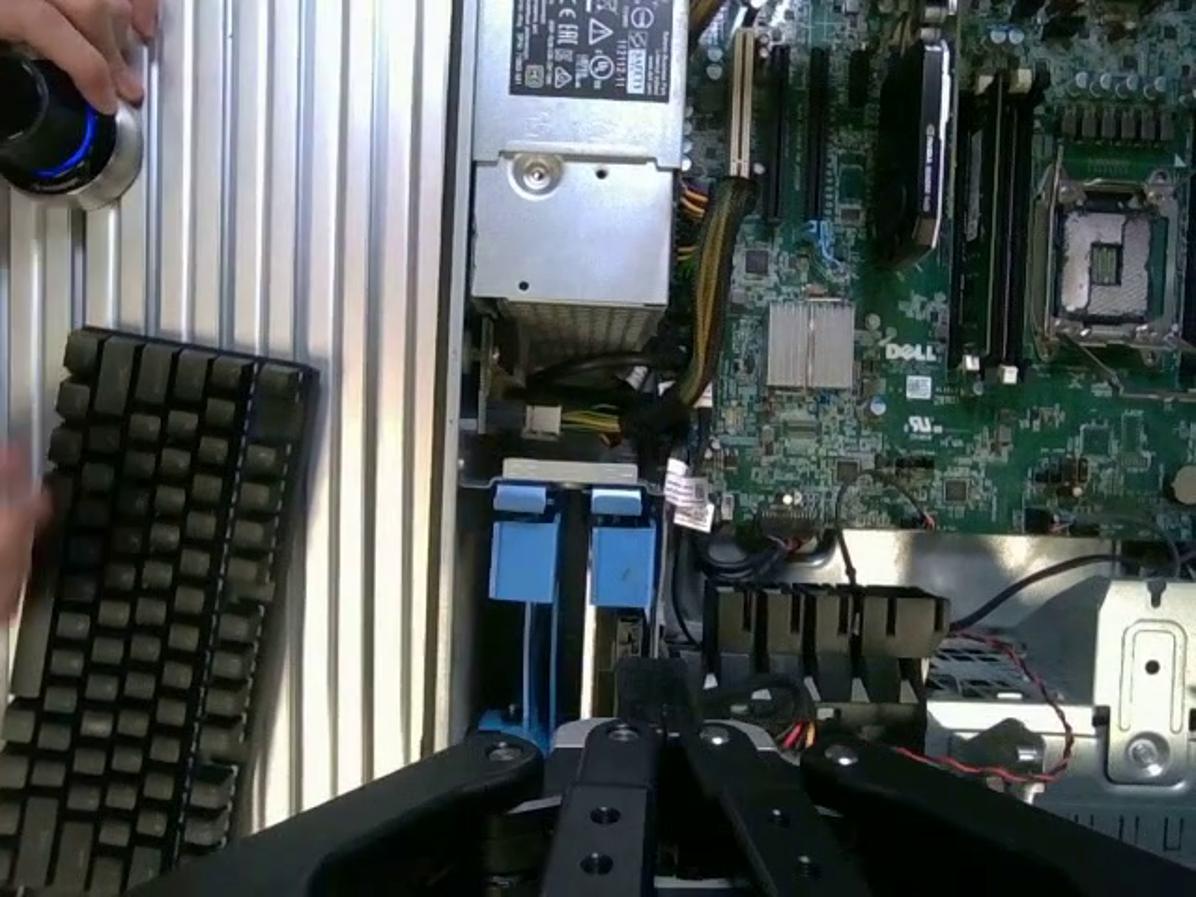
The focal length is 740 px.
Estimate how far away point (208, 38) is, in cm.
39.9
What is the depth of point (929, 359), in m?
0.384
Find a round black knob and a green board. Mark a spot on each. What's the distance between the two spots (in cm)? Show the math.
Round black knob: at (56, 122), depth ≈ 35.3 cm
Green board: at (879, 400), depth ≈ 37.6 cm
Gap across the image ≈ 42.9 cm
Depth gap = 37.6 - 35.3 = 2.3 cm
Straight-line distance = √(gap across the image² + depth gap²) = √(42.9² + 2.3²) = 43.0 cm
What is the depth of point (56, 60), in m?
0.347
